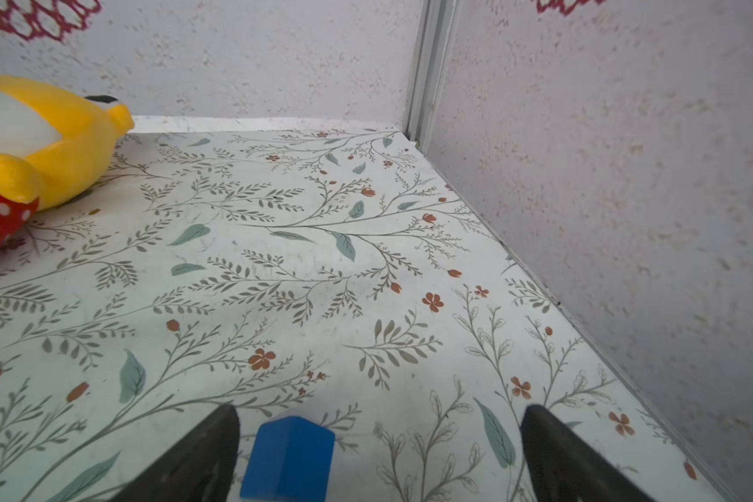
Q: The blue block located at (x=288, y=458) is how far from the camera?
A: Approximately 13.5 cm.
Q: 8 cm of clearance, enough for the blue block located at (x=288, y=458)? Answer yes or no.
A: yes
